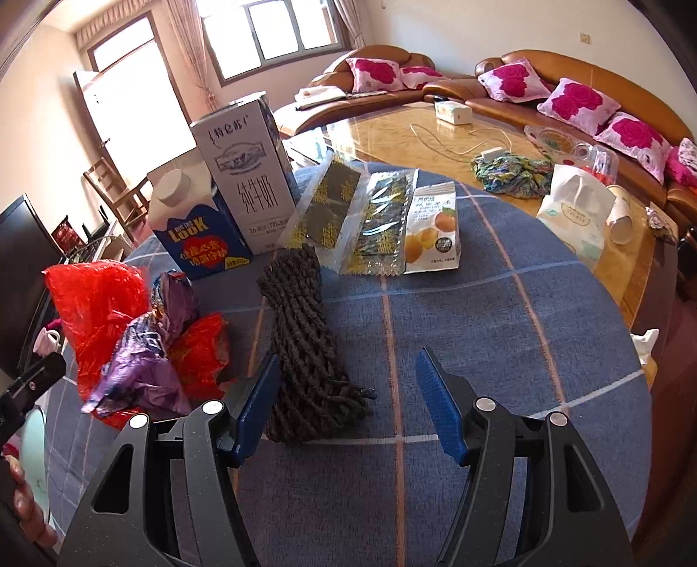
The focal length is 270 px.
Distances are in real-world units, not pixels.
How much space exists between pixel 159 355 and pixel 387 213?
0.189 meters

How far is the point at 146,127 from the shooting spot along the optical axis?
2.108 metres

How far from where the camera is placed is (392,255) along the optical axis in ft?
0.613

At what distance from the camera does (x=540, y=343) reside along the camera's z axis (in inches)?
4.73

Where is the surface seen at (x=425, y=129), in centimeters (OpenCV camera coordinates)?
(28.2, -54.5, 79.1)

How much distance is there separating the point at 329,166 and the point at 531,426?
9.61 inches

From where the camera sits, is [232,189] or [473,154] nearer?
[232,189]

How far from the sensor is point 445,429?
0.073 meters

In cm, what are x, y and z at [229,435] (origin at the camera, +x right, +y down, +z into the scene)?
(-3.4, 4.4, 6.5)

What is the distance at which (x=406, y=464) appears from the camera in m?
0.105

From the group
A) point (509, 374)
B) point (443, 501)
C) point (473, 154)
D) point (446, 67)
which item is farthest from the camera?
point (446, 67)

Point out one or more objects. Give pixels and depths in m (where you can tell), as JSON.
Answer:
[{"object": "white tissue pack", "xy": [571, 214], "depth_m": 0.291}, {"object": "taller grey-and-white milk carton", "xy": [248, 175], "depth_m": 0.178}, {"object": "paper cup", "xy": [619, 214]}, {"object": "glass-topped coffee table", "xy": [405, 144]}]

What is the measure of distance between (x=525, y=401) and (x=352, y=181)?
0.733ft

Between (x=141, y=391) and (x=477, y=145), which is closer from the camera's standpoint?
(x=141, y=391)

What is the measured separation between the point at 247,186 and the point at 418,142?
70.7cm

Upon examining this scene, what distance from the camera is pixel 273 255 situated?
22.7 cm

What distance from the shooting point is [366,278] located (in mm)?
187

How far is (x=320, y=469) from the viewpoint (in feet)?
0.367
